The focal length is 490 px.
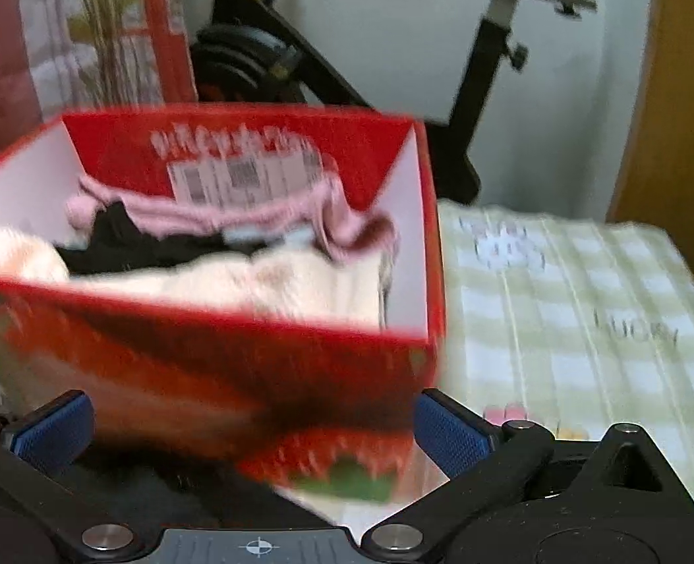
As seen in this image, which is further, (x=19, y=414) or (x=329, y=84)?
(x=329, y=84)

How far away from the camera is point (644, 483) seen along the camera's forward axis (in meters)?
0.073

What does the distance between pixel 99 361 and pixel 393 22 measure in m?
1.208

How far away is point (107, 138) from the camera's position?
0.373 meters

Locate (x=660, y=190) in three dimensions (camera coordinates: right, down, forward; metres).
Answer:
(0.434, -0.119, 0.565)

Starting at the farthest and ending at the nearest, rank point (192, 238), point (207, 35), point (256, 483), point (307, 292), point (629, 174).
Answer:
1. point (207, 35)
2. point (629, 174)
3. point (192, 238)
4. point (256, 483)
5. point (307, 292)

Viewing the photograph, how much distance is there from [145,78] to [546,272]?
0.846 meters

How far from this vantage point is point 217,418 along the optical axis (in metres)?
0.214

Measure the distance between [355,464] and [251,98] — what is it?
3.381 feet

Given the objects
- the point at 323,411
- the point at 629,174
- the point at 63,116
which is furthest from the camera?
the point at 629,174

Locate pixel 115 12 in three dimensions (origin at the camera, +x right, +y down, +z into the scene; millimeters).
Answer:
(-416, -516, 755)

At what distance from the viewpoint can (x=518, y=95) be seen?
1.146 metres

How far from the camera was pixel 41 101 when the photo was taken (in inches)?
26.74

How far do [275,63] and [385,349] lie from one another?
1.001m

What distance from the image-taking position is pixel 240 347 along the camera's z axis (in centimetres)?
18.1

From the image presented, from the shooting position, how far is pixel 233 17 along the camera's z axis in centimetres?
100.5

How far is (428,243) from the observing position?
0.225 m

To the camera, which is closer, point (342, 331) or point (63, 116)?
point (342, 331)

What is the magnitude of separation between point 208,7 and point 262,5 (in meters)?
0.172

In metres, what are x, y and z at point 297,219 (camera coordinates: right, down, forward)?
(-0.033, -0.042, 0.330)

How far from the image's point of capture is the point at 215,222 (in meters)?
0.360

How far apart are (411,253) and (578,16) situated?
0.817 m

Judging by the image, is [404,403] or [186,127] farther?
[186,127]
